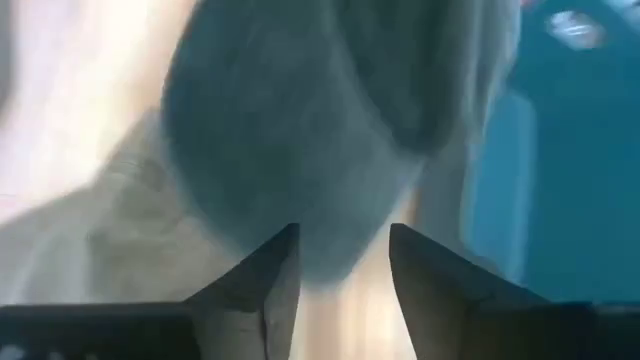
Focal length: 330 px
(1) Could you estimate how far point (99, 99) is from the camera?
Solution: 8.3 inches
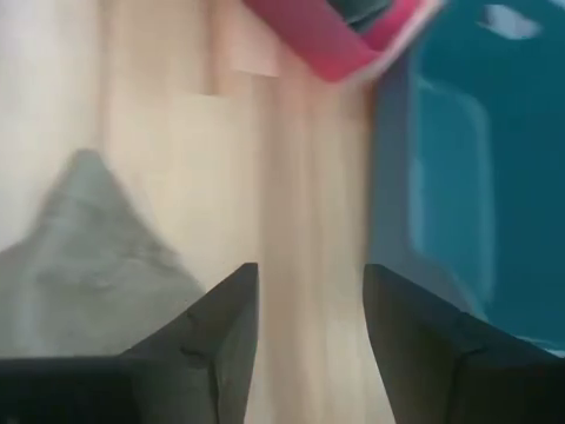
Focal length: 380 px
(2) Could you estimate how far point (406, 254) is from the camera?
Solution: 10.6 inches
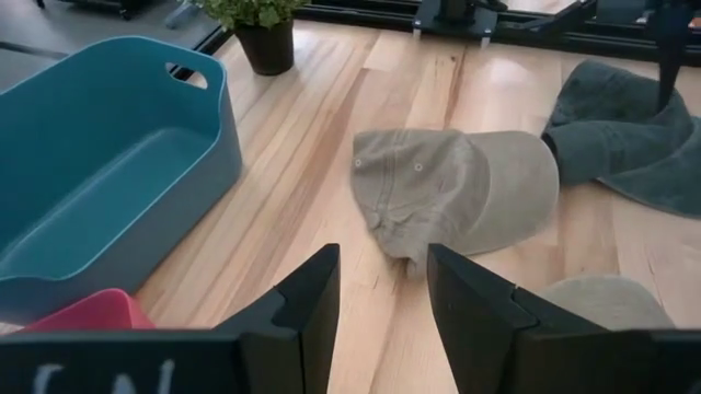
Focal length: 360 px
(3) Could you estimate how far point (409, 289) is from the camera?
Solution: 12.5 inches
